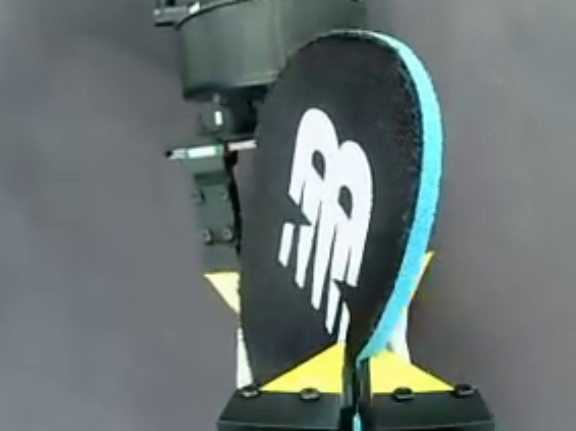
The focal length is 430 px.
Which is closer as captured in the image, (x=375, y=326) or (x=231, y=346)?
(x=375, y=326)

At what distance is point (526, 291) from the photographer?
243 mm

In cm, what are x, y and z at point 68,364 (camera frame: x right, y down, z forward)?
(-16.7, 11.1, 27.6)

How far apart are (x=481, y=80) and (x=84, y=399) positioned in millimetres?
369

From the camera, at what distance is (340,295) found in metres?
0.11

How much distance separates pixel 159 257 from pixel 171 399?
9.6 cm

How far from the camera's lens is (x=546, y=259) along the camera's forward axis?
24.4 centimetres

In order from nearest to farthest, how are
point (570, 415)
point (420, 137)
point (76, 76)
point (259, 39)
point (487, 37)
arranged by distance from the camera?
point (420, 137), point (259, 39), point (570, 415), point (487, 37), point (76, 76)

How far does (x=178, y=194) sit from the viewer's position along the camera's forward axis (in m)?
0.28

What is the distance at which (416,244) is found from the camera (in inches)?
3.45

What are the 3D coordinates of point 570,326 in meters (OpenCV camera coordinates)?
(0.184, 0.078, 0.234)

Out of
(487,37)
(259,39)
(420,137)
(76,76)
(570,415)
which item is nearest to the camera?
(420,137)

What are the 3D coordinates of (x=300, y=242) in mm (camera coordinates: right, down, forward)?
(3, 8, 125)

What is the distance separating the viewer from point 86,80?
1.014ft

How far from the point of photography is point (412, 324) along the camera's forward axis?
25.1 centimetres

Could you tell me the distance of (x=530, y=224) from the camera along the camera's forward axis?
24.9 centimetres

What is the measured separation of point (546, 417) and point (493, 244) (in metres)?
0.13

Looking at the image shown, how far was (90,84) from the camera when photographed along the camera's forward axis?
0.31 metres

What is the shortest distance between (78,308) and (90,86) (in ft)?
0.55

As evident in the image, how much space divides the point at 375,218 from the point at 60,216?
0.910ft

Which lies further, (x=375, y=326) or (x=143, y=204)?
(x=143, y=204)

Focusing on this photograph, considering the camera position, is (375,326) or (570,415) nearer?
(375,326)

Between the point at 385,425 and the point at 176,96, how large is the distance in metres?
0.27
